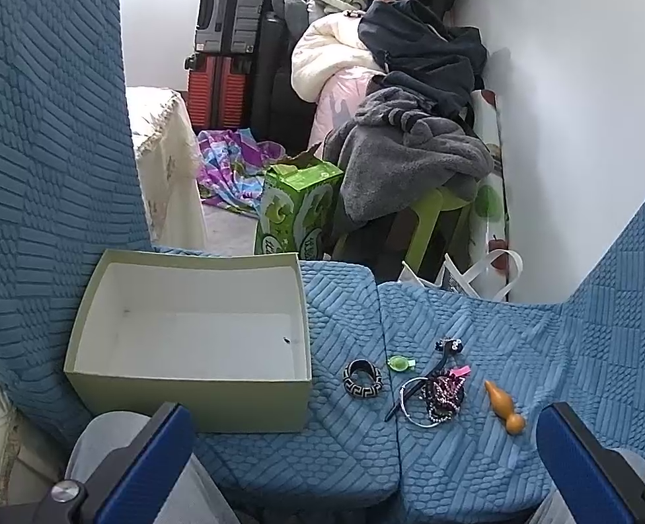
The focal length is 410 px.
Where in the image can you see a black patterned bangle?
(363,378)

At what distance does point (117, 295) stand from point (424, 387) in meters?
0.412

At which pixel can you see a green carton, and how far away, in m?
(297, 210), 0.971 m

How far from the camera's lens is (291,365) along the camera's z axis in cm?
48.6

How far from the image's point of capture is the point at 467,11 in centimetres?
126.1

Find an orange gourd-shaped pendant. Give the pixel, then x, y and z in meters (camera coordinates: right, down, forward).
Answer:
(503, 408), at (0.233, 0.189, 0.463)

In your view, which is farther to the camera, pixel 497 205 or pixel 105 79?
pixel 497 205

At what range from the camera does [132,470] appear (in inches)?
3.08

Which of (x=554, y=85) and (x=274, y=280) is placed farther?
(x=554, y=85)

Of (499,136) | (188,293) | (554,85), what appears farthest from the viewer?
(499,136)

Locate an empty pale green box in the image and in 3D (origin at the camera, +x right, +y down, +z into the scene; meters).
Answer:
(191, 345), at (-0.166, 0.103, 0.487)

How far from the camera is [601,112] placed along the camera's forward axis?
66.7 cm

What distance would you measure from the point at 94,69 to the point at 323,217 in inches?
31.03

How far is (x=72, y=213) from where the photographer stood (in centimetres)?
36.6

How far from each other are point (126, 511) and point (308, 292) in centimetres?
52.0

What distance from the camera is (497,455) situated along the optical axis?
1.395 feet

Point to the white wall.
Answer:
(634, 18)

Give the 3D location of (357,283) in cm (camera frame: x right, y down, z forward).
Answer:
(5.3, 3.3, 61.8)

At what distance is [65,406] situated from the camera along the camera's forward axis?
1.048 feet

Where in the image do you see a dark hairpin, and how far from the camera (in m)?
(436, 395), 0.467 m

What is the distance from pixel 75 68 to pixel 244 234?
1.014 m

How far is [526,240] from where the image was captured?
924 mm

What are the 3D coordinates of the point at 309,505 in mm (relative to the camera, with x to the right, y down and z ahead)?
(-20, 267, 391)
